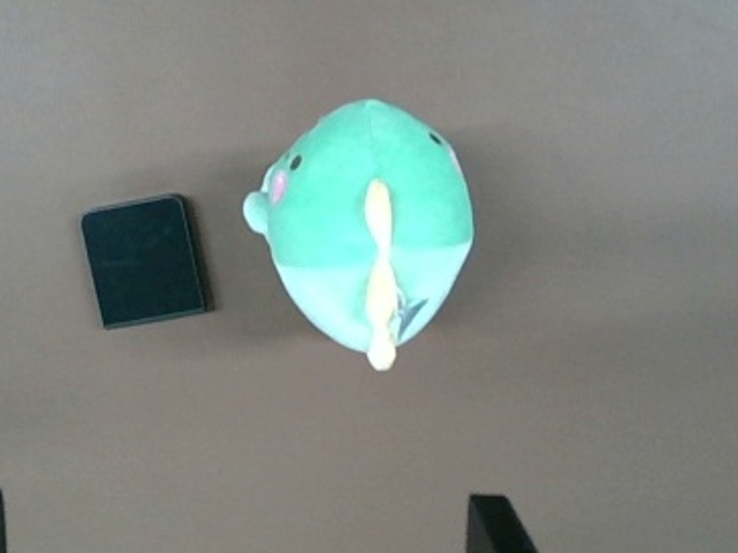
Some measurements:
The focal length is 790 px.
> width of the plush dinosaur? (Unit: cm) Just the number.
10.5
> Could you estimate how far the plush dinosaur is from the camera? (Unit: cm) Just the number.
35.9
